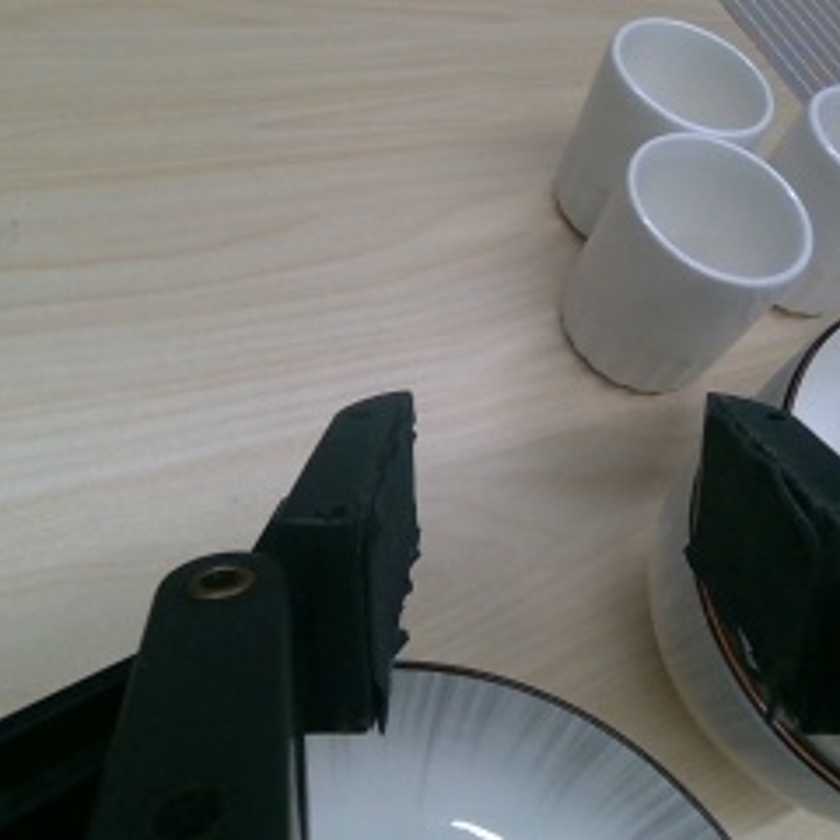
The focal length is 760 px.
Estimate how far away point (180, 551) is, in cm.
20.6
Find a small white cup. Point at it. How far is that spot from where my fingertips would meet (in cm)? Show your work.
Where the fingertips would meet: at (559, 471), depth ≈ 11.4 cm
Small white cup: at (680, 82), depth ≈ 29.1 cm
Forward = object depth − fingertip depth = 29.1 − 11.4 = 17.7 cm
Right of the fingertips ≈ 6.2 cm
Down from the fingertips ≈ -13.8 cm
Straight-line distance = √(forward² + right² + down²) = √(17.7² + 6.2² + (-13.8)²) = 23.3 cm
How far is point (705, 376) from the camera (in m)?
0.287
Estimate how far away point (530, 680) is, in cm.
21.3
